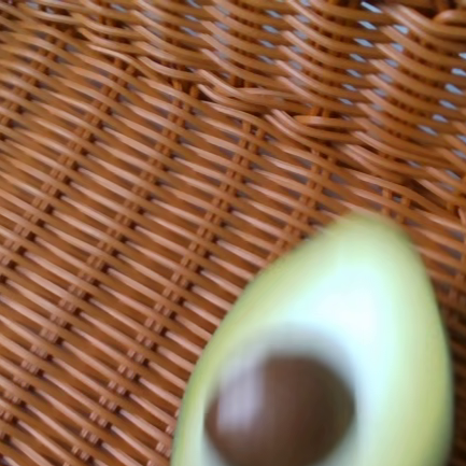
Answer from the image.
> From the wrist cam's point of view, where is the basket weave at (90, 194) relative to the gripper's aim, horizontally and vertically, in mm? Use signs: + is right and up.
(-43, 18)
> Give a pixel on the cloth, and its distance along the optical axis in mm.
Cloth not found
